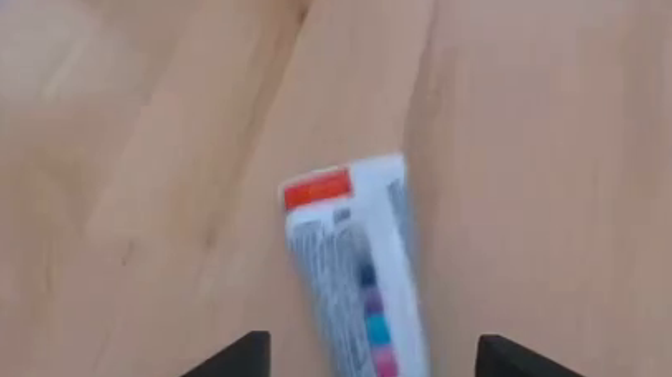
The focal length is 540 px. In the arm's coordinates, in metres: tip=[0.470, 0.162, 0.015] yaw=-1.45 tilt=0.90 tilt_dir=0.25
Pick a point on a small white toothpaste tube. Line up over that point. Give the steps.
Small white toothpaste tube: pixel (383, 362)
Where the gripper would land: (387, 360)
Gap right in the picture: about -0.001 m
Gap up in the picture: about 0.000 m
Picture right, in the arm's axes = (cos(yaw), sin(yaw)) = (cos(-1.45), sin(-1.45)) = (0.121, -0.993)
Picture up, in the arm's axes = (-sin(yaw), cos(yaw)) = (0.993, 0.121)
Move = gap right * picture right + gap up * picture up = -0.001 * (0.121, -0.993) + 0.000 * (0.993, 0.121) = (0.000, 0.001) m
New position = tip + move = (0.470, 0.162) + (0.000, 0.001) = (0.470, 0.163) m
Length of the move = sqrt(0.000^2 + 0.001^2) = 0.001 m
Lined up to begin with (within 0.02 m)? 0.001 < 0.02, so yes
